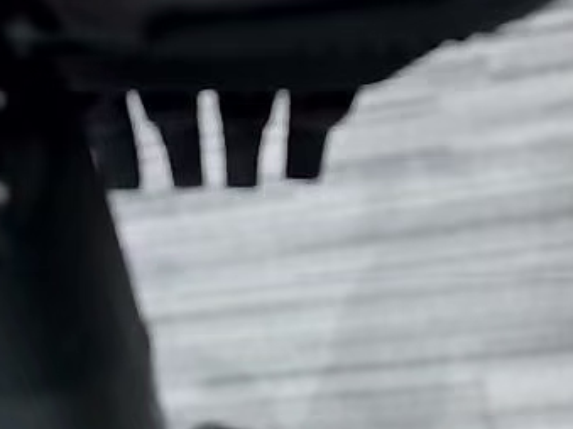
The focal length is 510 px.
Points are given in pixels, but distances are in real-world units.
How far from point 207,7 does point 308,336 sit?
1.955 ft

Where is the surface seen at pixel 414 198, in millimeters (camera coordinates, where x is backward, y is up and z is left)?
(-650, 21, -157)

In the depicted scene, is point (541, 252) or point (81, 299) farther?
point (541, 252)

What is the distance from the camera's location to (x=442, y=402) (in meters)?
0.611

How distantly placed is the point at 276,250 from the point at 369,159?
166mm

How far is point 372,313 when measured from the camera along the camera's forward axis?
0.627 metres

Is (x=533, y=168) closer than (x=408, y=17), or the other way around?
(x=408, y=17)

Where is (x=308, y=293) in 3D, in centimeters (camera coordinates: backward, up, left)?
(-63.2, -9.5, -2.5)

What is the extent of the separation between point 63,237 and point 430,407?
0.614 metres

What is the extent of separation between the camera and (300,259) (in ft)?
2.099

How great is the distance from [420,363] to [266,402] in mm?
184

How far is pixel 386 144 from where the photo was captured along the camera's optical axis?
664mm

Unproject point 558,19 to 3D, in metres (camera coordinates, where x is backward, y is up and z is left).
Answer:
(-0.687, 0.254, -0.350)

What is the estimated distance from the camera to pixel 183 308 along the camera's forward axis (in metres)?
0.634

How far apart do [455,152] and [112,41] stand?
0.646 meters

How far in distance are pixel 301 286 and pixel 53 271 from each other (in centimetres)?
57.4

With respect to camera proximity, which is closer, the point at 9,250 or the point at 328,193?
the point at 9,250

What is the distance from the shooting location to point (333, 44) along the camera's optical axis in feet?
0.217

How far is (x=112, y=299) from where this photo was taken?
7.9 centimetres

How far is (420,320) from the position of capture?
626 mm

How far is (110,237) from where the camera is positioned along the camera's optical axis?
80mm
